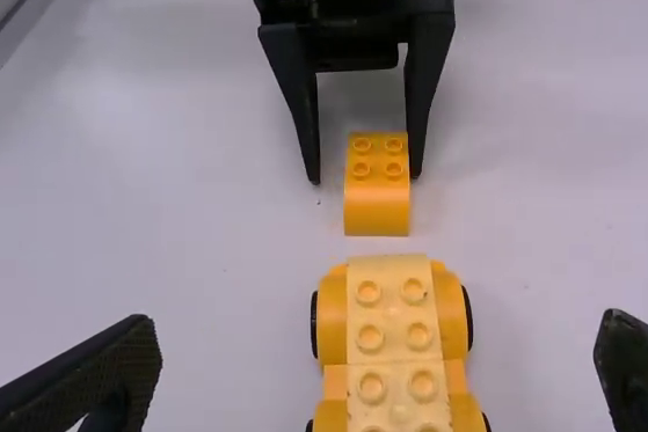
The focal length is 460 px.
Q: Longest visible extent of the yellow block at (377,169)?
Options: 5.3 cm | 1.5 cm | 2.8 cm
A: 5.3 cm
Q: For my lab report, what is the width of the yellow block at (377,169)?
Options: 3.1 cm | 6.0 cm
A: 3.1 cm
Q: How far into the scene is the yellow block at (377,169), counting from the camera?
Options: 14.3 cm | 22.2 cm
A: 22.2 cm
